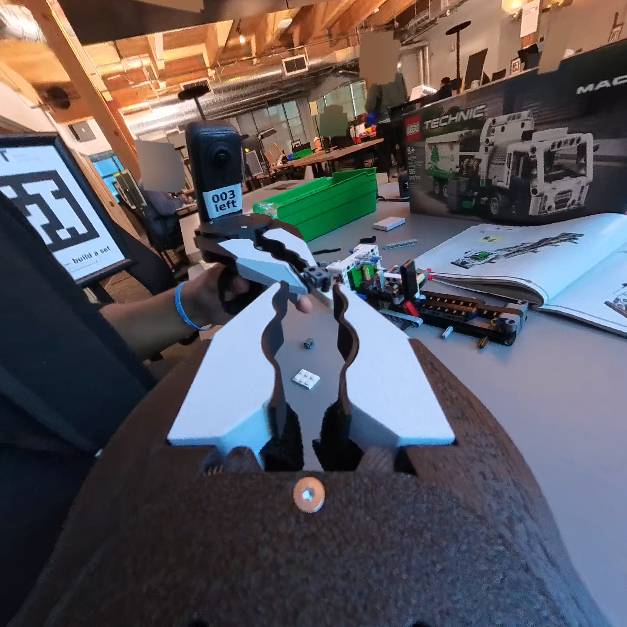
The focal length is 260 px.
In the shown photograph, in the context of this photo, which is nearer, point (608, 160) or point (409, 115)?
point (608, 160)

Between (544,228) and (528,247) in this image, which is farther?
(544,228)

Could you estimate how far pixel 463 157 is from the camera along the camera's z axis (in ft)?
1.435

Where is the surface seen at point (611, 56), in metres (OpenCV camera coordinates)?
(0.293, -0.253, 0.259)

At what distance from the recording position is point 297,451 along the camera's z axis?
205 millimetres

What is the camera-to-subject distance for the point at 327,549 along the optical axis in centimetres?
4.3

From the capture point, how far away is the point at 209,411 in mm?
69

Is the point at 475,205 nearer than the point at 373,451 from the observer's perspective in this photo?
No

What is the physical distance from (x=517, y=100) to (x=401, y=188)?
392mm

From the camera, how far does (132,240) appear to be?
1247mm

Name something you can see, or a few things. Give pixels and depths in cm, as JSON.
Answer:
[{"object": "green bin", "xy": [325, 200], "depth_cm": 62.1}, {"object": "open instruction booklet", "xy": [525, 258], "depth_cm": 29.1}, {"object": "block", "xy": [317, 275], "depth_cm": 17.7}, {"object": "white plate", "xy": [306, 379], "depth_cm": 26.5}, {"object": "partly built truck chassis", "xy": [441, 305], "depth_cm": 27.3}]

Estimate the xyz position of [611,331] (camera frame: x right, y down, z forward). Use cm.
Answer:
(24.3, 1.5, 21.4)

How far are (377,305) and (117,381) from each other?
285 millimetres

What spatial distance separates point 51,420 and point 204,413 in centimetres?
18.7

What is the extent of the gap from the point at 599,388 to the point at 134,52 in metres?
7.149

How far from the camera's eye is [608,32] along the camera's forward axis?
3.940 metres

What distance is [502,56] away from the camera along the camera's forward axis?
4974 millimetres

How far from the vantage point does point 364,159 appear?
3638mm
